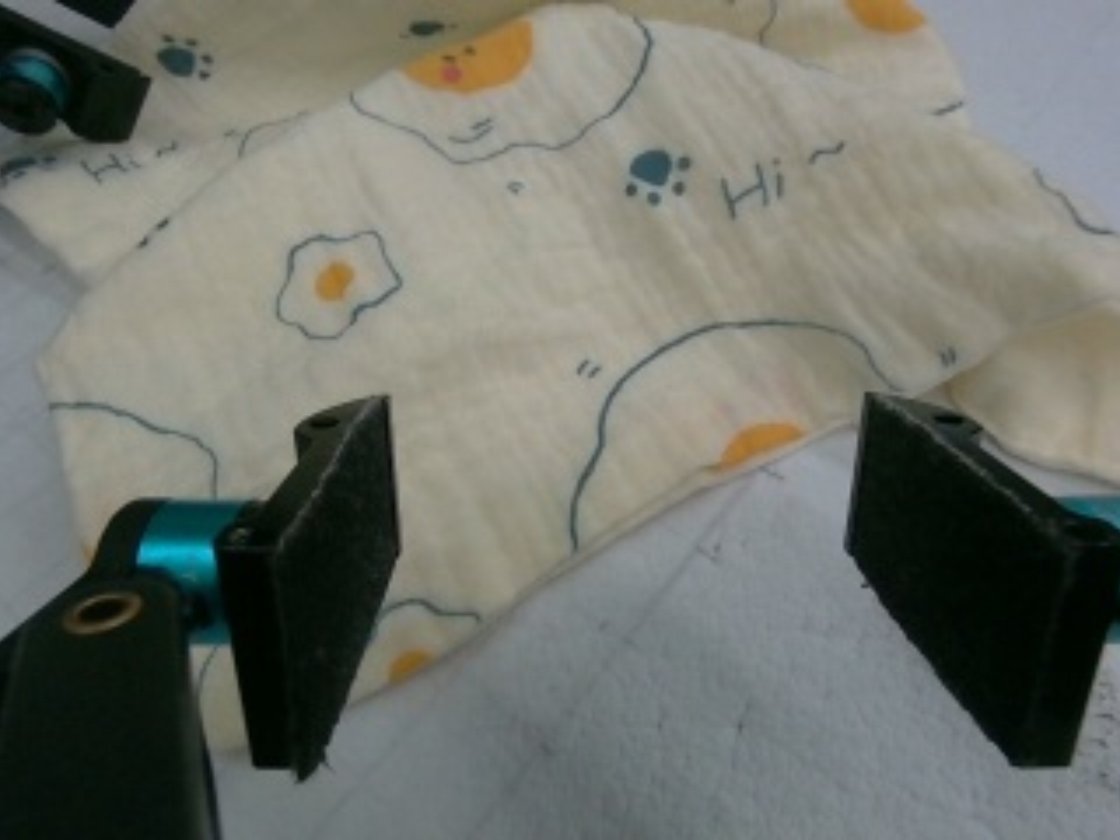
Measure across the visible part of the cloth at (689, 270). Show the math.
Real size: about 21.3 cm
Endpoints: (58, 415), (1058, 186)
Apparent size = sqrt((1058 - 58)^2 + (415 - 186)^2) = 1026 px
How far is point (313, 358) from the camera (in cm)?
16.4
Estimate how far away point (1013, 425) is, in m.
0.164
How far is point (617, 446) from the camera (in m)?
0.164
